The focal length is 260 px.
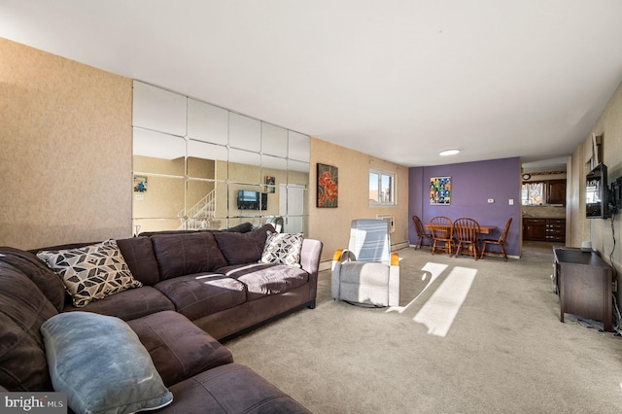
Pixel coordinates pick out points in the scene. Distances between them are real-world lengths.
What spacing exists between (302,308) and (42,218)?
8.04 ft

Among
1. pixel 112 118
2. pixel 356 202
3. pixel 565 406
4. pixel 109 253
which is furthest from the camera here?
pixel 356 202

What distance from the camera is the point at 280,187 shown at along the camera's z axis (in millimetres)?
4004

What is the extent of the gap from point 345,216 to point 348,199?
1.17 ft

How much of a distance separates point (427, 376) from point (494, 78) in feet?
8.54

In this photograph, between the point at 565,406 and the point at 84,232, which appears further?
the point at 84,232

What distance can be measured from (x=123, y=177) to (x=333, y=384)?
2559 millimetres

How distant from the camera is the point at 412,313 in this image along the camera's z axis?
281cm

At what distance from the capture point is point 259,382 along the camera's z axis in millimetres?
1065

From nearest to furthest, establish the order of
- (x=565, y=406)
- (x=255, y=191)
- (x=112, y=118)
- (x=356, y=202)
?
(x=565, y=406)
(x=112, y=118)
(x=255, y=191)
(x=356, y=202)

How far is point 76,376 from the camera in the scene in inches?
31.2

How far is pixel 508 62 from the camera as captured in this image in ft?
7.18

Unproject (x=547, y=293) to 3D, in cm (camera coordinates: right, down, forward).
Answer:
(315, 116, 349)

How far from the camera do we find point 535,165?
739cm

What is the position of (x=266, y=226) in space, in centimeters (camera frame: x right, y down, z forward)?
(-57, 26, 341)

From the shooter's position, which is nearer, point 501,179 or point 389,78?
point 389,78

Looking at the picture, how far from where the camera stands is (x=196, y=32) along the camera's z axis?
73.2 inches

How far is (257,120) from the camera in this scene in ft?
12.0

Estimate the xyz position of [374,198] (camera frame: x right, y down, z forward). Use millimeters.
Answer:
(1560, -202, 6441)

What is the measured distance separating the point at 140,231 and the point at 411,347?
2.73 m

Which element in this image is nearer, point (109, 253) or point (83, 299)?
point (83, 299)

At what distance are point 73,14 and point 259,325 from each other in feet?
8.79

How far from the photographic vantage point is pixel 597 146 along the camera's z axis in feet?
10.9
